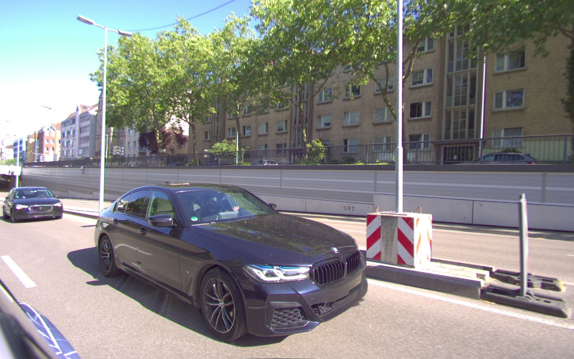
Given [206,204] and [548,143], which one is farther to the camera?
[548,143]

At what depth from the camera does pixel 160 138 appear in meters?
45.7

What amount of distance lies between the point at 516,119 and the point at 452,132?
4.10 m

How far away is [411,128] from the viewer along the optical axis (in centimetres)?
2638

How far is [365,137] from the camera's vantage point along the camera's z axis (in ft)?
96.1

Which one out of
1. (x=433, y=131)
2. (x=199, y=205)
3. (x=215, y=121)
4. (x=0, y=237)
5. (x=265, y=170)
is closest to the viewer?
(x=199, y=205)

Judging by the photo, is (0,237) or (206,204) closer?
(206,204)

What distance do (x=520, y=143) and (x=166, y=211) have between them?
2526cm

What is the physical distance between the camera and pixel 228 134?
4405 centimetres

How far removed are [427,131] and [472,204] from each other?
15.8 m

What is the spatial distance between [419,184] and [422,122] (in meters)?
15.3

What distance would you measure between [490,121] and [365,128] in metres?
10.2

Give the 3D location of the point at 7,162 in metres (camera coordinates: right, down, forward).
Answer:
(-69.44, -4.00, 75.22)

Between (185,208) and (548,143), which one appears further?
(548,143)

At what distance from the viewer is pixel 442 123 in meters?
24.4

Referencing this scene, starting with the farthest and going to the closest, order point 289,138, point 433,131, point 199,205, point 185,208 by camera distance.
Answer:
1. point 289,138
2. point 433,131
3. point 185,208
4. point 199,205

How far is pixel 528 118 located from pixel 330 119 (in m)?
16.6

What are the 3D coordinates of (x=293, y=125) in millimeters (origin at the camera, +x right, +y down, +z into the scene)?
(1264, -6102, 35269)

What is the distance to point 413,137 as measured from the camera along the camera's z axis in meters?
29.4

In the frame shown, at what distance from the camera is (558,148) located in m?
20.0

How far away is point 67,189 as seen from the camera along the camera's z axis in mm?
48520

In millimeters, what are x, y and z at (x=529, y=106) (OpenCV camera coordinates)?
(17399, -4972, 21054)

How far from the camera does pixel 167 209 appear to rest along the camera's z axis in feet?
18.4
